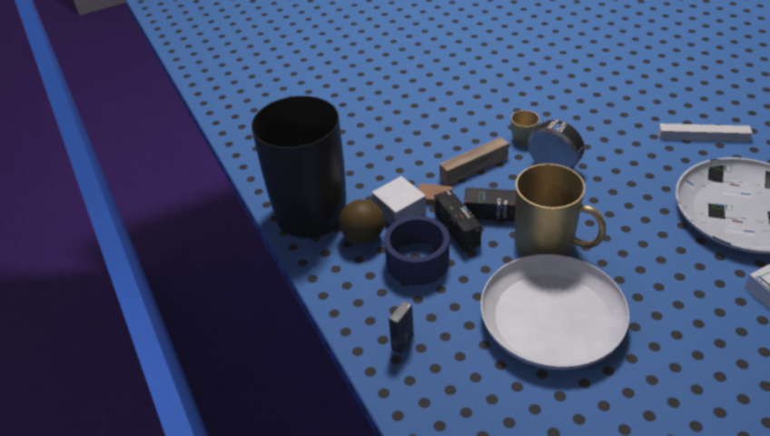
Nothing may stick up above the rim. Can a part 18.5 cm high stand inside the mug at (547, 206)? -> Nope
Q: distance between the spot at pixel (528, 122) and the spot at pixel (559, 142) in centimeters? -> 13.3
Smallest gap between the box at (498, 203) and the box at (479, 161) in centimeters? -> 5.1
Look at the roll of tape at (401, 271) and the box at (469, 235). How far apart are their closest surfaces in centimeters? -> 2.1
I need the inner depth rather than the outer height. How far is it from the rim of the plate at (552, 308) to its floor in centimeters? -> 2.2
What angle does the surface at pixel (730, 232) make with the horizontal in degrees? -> 0
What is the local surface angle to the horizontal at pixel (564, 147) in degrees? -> 89
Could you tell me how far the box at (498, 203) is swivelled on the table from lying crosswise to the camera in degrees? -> 9
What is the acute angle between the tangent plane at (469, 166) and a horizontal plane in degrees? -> 89
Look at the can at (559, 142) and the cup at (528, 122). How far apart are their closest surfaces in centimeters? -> 2.2
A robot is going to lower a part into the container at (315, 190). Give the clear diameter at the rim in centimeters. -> 12.0
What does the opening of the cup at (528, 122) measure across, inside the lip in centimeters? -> 4.4
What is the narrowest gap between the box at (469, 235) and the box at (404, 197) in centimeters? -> 1.4
